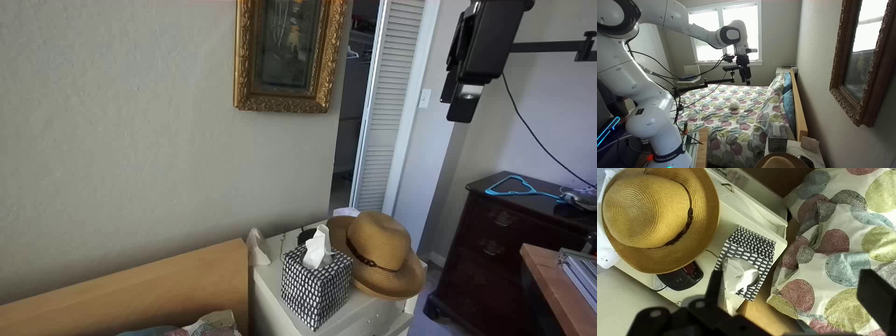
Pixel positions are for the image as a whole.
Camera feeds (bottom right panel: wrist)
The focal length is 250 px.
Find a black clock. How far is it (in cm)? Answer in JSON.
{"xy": [684, 277], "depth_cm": 69.0}
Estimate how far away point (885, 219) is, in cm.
85.0
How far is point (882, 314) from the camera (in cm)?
13.3
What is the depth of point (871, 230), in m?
0.81
